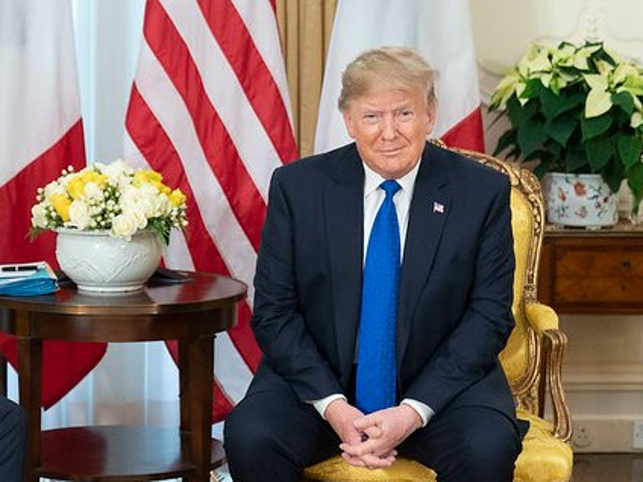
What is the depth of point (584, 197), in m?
5.14
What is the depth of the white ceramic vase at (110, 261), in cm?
411.3
